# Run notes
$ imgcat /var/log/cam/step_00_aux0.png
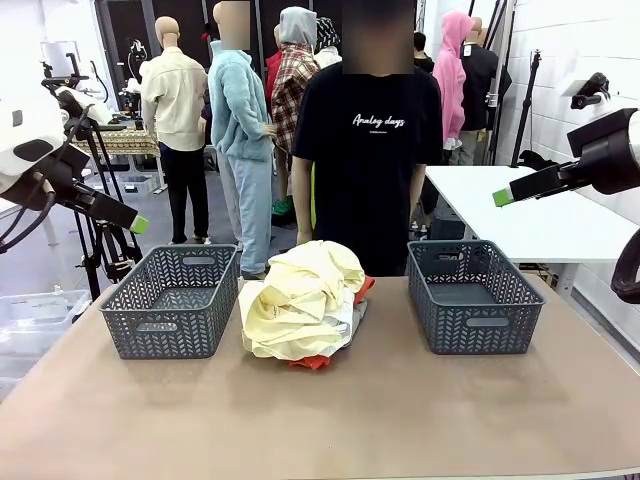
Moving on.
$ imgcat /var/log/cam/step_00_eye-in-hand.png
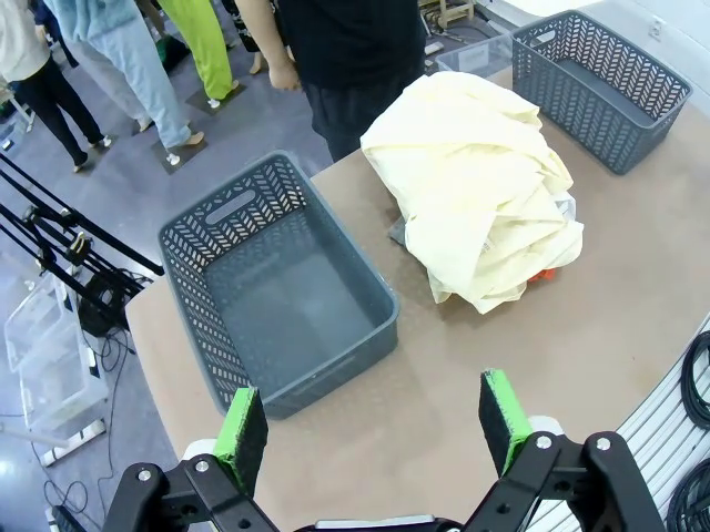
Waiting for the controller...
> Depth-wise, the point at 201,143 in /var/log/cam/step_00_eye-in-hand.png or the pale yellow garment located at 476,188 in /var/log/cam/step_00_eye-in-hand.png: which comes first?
The pale yellow garment located at 476,188 in /var/log/cam/step_00_eye-in-hand.png.
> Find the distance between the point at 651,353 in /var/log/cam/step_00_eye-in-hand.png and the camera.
17.1 in.
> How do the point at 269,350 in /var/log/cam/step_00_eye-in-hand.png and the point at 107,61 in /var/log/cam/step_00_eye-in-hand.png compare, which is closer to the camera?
The point at 269,350 in /var/log/cam/step_00_eye-in-hand.png.
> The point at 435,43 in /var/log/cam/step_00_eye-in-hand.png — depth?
83.9 in.
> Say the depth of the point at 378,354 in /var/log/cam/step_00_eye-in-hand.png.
18.8 in.
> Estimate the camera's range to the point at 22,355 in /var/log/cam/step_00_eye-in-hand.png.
62.3 in.
